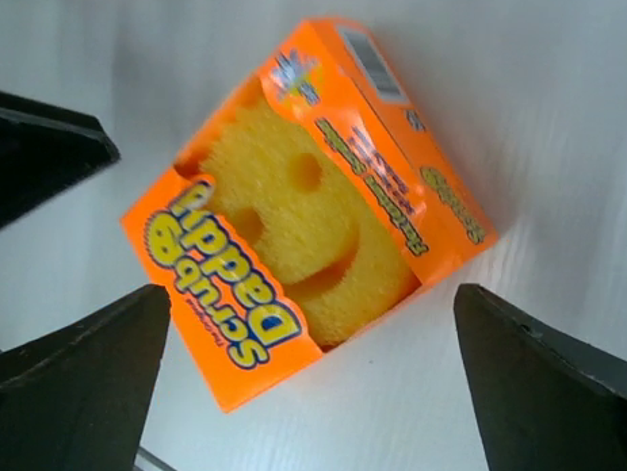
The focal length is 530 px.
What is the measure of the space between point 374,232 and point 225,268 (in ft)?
0.229

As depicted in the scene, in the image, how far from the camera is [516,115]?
0.190 meters

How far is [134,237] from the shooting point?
0.243 metres

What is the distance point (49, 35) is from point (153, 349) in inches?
10.42

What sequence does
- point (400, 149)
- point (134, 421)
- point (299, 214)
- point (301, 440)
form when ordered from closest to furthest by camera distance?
point (134, 421) < point (400, 149) < point (299, 214) < point (301, 440)

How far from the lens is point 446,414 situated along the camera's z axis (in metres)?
0.221

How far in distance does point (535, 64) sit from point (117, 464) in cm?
17.7

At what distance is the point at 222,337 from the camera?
0.225 m

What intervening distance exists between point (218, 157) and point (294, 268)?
55mm

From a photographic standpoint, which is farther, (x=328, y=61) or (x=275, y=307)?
(x=275, y=307)

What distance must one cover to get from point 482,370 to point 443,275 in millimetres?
49

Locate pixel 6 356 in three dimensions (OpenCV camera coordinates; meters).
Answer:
(-0.054, 0.021, 0.094)

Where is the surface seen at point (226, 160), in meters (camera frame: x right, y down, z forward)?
(-0.034, -0.030, 0.212)

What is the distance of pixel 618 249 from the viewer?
7.05 inches

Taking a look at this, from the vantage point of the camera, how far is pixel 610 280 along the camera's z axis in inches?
7.15

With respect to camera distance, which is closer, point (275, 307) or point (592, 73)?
point (592, 73)

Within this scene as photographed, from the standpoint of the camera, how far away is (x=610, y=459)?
0.234ft

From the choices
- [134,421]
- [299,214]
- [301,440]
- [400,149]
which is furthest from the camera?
[301,440]

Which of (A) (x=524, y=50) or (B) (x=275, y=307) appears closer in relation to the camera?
(A) (x=524, y=50)

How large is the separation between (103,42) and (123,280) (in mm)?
137

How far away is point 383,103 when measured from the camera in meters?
0.182

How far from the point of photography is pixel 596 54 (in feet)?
0.570

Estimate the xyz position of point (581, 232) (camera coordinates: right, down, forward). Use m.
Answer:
(0.094, -0.001, 0.184)
